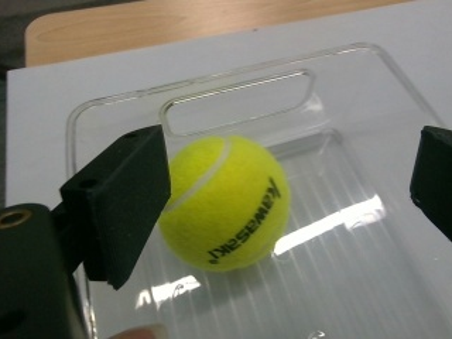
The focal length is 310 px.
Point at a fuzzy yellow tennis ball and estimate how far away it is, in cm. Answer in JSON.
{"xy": [223, 205], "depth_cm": 12.6}
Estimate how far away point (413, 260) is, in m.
0.177
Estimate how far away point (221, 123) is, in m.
0.214
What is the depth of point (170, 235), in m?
0.132
